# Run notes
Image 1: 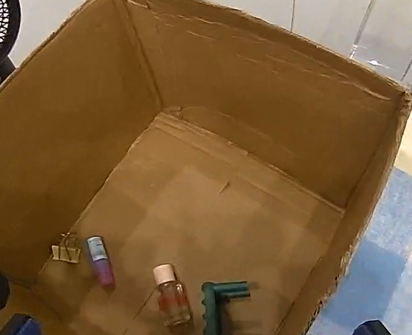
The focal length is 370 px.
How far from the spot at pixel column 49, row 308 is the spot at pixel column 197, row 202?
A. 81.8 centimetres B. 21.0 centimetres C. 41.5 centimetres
B.
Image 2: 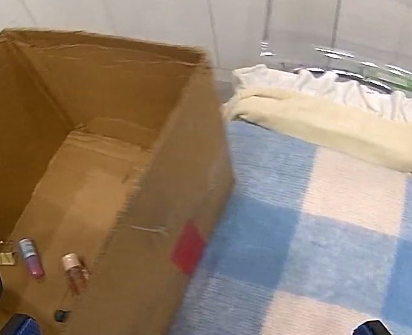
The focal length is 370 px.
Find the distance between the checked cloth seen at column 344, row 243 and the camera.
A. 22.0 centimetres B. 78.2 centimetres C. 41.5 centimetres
C.
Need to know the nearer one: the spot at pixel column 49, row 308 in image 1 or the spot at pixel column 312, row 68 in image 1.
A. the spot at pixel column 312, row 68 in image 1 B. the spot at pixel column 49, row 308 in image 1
A.
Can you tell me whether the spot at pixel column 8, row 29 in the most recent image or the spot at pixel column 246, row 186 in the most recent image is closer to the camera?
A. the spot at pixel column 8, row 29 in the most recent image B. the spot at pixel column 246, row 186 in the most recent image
A.
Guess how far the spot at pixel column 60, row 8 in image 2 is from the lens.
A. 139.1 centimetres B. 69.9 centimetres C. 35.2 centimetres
A.
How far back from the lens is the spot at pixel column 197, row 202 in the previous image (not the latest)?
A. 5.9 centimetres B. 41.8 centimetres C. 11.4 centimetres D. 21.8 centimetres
B.
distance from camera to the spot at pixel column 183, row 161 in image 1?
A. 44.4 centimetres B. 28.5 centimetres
A.
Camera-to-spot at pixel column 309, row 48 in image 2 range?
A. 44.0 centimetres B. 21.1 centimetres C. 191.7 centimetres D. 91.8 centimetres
D.
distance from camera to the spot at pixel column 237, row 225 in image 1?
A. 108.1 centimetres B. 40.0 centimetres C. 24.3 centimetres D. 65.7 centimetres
B.
